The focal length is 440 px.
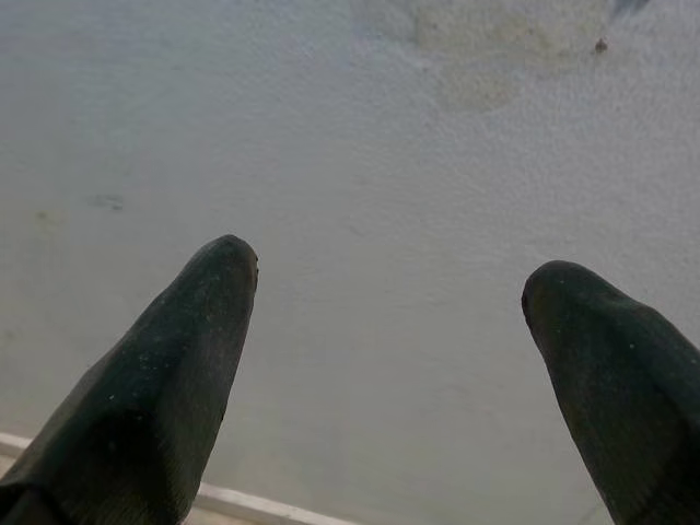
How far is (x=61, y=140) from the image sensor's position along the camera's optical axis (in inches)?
11.63

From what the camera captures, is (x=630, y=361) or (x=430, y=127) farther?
(x=430, y=127)

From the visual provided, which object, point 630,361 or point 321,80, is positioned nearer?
point 630,361

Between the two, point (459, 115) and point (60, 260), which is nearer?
point (459, 115)

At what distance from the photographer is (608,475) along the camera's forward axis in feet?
0.232

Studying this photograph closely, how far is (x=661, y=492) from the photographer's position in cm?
6.0

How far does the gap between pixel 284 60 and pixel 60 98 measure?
153 mm

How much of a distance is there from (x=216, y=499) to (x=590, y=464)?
79.3 centimetres

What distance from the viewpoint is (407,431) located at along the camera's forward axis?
1.449 ft

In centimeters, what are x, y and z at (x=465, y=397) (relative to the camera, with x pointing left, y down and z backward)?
(-10.1, 12.1, -37.8)

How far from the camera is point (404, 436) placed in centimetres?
45.0

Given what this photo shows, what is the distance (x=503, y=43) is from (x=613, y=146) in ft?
0.246

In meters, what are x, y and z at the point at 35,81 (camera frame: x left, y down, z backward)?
(0.189, -0.107, -0.268)

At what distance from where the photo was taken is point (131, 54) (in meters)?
0.242

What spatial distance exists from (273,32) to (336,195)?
0.096 metres

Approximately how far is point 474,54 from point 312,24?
3.08 inches

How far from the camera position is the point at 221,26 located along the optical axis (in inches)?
8.73

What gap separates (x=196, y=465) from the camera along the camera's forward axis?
0.071 m

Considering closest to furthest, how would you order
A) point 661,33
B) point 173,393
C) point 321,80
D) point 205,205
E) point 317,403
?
point 173,393
point 661,33
point 321,80
point 205,205
point 317,403

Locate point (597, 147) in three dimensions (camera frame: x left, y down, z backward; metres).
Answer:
(-0.124, -0.054, -0.217)

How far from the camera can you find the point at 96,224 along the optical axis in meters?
0.345

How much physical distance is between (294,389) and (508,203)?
28.8cm

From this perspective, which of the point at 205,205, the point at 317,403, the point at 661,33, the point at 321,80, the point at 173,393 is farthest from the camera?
the point at 317,403
